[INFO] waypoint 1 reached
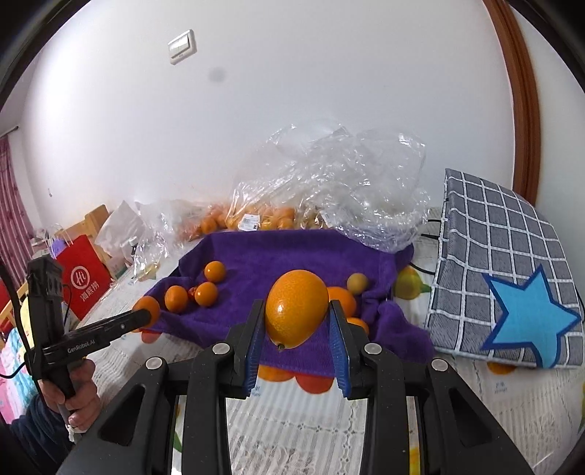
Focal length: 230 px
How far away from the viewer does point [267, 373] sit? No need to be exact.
21 cm, roughly.
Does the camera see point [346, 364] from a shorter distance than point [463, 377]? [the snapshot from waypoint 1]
Yes.
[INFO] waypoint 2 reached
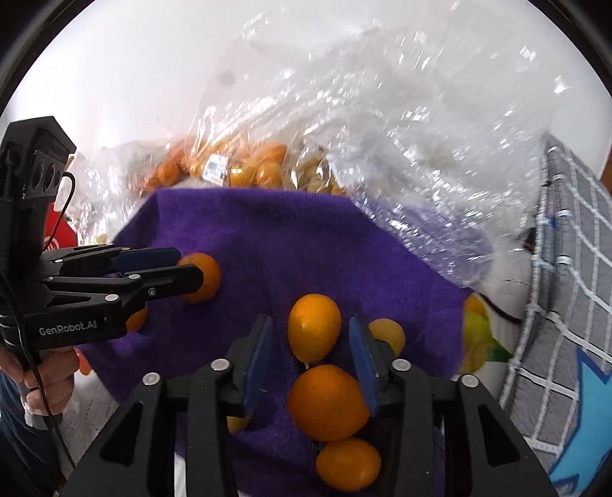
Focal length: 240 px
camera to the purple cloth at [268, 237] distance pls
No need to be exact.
It's about 21 cm away.
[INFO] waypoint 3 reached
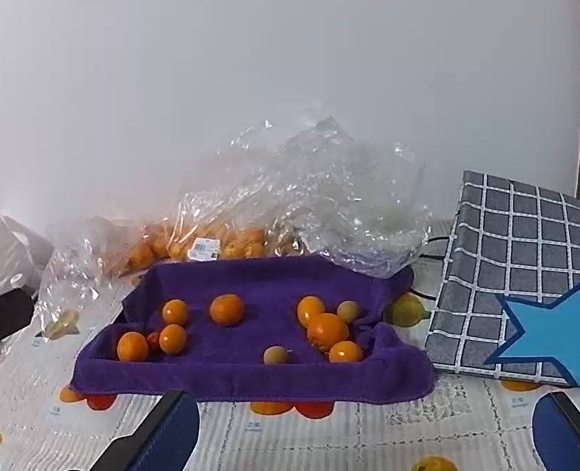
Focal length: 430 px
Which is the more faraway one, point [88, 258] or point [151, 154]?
Point [151, 154] is further away.
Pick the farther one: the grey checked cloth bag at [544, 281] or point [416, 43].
It's point [416, 43].
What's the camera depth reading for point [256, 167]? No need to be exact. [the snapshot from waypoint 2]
It's roughly 25 cm from the lens.
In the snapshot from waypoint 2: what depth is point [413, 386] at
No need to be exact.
Estimated at 6 cm.
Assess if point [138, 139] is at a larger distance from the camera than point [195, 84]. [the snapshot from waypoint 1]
Yes.
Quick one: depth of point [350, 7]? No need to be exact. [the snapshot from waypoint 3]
Looks like 59 cm.
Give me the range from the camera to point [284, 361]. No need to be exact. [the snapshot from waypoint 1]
Around 20 cm.
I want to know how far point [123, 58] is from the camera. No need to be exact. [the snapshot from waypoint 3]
Close to 67 cm.
